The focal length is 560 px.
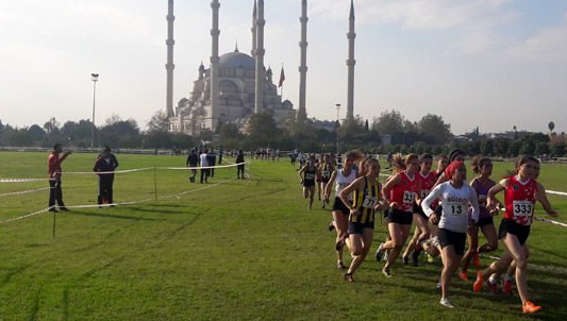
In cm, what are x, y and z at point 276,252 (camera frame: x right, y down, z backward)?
(-12, 159, -980)

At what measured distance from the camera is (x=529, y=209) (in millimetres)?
6339

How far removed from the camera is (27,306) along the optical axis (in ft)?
21.5

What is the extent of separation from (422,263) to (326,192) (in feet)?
6.48

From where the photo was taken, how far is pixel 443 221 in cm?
680

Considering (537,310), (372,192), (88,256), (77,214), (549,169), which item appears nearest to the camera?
(537,310)

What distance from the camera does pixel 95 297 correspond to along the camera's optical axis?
693cm

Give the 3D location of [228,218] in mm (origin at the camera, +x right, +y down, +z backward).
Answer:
(-1388, 1461, -14368)

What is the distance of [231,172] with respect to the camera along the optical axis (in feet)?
119

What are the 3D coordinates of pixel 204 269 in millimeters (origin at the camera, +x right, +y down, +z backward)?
(-1157, 1609, -8445)

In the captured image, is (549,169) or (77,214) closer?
(77,214)

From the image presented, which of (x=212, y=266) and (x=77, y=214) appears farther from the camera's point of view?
(x=77, y=214)

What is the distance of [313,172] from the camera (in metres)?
16.8

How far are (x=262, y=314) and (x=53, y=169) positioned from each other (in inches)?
423

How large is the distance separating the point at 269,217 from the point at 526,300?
901 cm

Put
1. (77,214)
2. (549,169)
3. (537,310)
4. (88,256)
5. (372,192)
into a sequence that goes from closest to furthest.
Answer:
(537,310)
(372,192)
(88,256)
(77,214)
(549,169)

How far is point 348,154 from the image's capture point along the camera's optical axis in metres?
10.2

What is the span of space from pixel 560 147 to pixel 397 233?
68472 millimetres

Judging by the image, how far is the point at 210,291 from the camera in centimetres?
719

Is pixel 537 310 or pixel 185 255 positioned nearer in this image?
pixel 537 310

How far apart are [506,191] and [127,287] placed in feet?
16.0

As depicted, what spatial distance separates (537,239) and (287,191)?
41.6 ft

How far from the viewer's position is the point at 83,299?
22.4 feet
